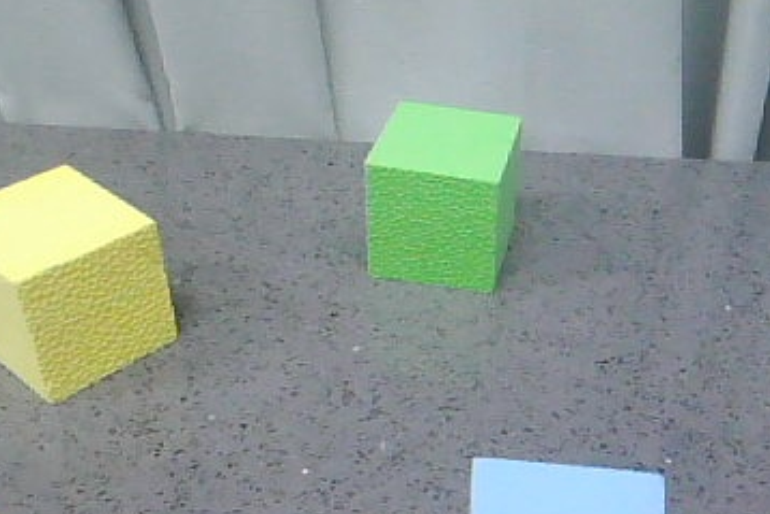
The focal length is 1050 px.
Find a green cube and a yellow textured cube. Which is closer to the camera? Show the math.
Green cube: pixel (444, 162), depth ≈ 46.3 cm
Yellow textured cube: pixel (52, 263), depth ≈ 39.1 cm
Comparison: 39.1 < 46.3
Closer: yellow textured cube
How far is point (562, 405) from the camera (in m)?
0.44
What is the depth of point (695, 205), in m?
0.56
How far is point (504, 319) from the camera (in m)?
0.48
